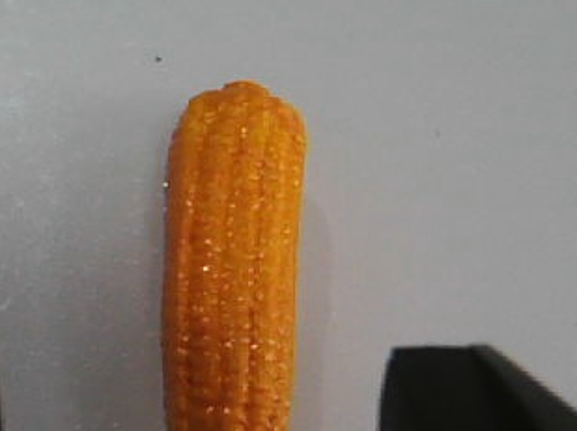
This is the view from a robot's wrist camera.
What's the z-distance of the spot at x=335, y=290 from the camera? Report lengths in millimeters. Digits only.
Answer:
320
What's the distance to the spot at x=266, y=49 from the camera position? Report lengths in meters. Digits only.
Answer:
0.355
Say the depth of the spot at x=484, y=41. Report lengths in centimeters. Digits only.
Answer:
36.8
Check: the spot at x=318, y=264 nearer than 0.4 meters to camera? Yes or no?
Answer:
yes
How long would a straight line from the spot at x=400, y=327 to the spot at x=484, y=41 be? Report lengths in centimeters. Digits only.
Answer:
12.2
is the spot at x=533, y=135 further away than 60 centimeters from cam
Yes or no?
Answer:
no
